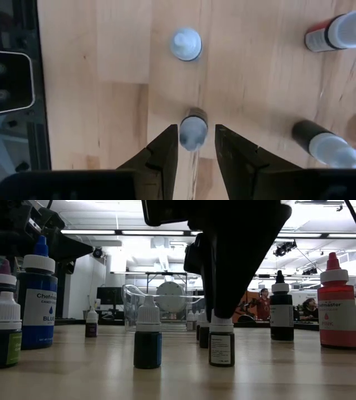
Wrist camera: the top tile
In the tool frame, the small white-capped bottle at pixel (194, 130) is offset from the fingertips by 0.3 cm left, 0.1 cm up and 0.1 cm back.
